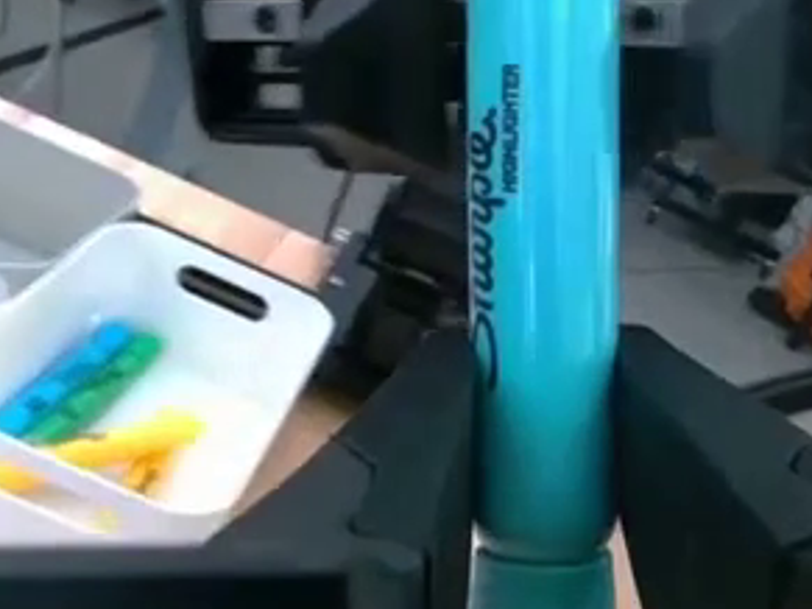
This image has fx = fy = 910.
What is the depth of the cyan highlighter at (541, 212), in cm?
9.2
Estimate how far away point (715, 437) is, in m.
0.075
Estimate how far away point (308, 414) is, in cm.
56.3
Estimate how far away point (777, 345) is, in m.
3.239
